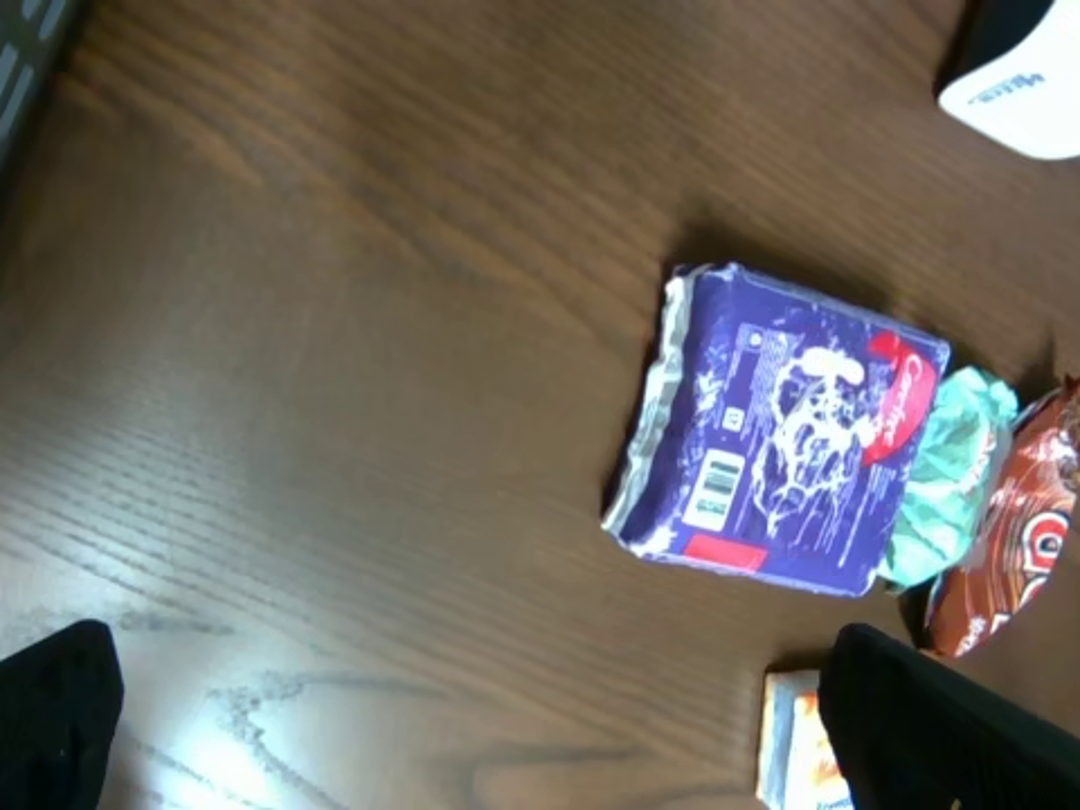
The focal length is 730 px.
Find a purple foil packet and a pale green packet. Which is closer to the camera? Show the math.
Purple foil packet: at (793, 379), depth ≈ 30.1 cm
Pale green packet: at (964, 448), depth ≈ 34.9 cm
Compare the depths: 30.1 < 34.9
Answer: purple foil packet
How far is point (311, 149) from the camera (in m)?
0.305
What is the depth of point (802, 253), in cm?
36.2
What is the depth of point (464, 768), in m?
0.358
